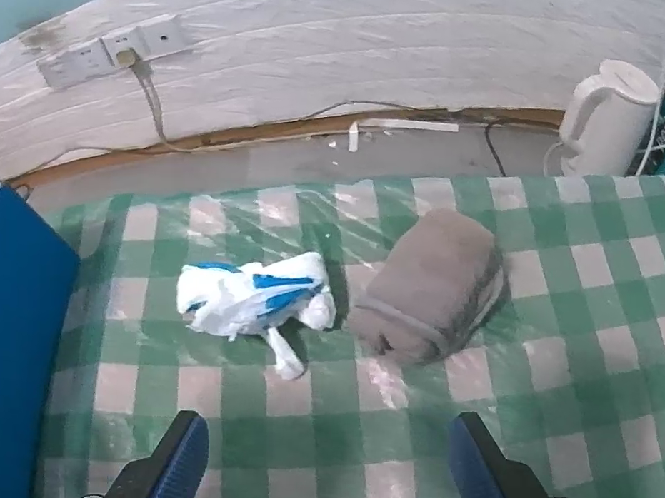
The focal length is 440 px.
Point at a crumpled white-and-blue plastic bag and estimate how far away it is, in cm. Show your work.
Position in the image: (257, 300)
Edges: (189, 327), (334, 312)
Size in the image = √((334 − 189)² + (327 − 312)²) = 146 px
Physical size ≈ 9.2 cm
Depth = focal length × physical size ÷ size in the image = 440 × 9.2 ÷ 146 = 27.7 cm
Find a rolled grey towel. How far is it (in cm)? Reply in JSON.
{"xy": [428, 292], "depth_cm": 24.3}
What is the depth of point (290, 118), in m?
0.873
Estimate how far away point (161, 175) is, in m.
0.908
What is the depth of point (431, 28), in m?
0.665
